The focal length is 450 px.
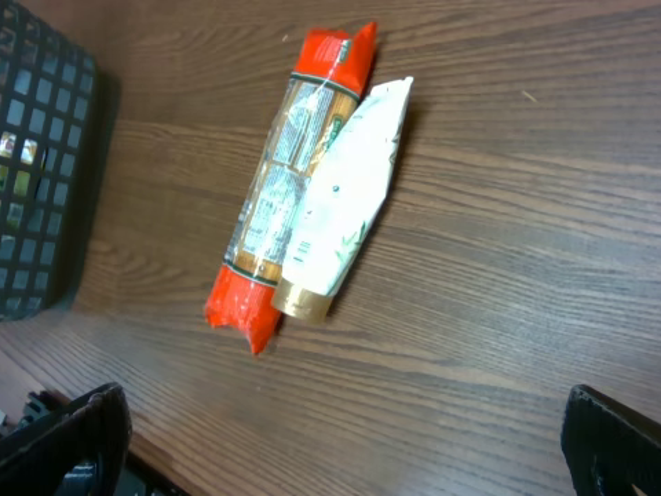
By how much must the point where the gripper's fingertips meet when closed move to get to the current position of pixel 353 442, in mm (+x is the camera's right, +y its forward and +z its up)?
(16, 270, -125)

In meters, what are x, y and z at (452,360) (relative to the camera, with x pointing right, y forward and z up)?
(0.093, 0.336, -0.085)

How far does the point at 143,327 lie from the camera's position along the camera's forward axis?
514 millimetres

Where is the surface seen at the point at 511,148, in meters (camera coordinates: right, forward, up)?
(0.140, 0.340, 0.077)

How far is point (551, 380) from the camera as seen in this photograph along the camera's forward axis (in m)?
0.30

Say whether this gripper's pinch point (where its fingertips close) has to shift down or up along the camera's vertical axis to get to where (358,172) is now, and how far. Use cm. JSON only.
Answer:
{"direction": "up", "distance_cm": 9.5}

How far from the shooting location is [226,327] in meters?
0.45

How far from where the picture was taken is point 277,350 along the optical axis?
0.42m

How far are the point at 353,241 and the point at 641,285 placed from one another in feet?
0.66

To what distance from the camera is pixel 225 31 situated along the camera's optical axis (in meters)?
0.53

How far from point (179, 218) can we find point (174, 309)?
0.10 meters

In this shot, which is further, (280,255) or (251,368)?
(251,368)

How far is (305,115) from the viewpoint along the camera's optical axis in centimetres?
39.1

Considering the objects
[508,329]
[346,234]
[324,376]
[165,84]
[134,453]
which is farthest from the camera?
[165,84]

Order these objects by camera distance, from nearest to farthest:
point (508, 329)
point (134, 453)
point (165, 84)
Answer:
point (508, 329) < point (134, 453) < point (165, 84)

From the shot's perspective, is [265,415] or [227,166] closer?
[265,415]

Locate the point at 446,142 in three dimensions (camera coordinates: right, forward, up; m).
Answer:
(0.097, 0.367, 0.088)

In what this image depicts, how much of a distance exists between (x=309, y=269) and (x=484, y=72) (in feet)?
0.71

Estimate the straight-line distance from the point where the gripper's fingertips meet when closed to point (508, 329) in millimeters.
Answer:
259

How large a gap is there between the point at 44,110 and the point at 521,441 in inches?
23.26

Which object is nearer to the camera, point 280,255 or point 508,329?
point 508,329

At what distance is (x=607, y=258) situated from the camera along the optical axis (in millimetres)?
295

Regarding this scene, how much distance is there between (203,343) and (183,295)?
6.1 centimetres

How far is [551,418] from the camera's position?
29.6cm

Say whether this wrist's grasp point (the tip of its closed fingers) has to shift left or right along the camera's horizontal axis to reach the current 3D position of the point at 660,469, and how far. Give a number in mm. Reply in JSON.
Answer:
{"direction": "right", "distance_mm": 47}

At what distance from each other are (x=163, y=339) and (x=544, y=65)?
45.3cm

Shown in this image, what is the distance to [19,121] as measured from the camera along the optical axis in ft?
1.65
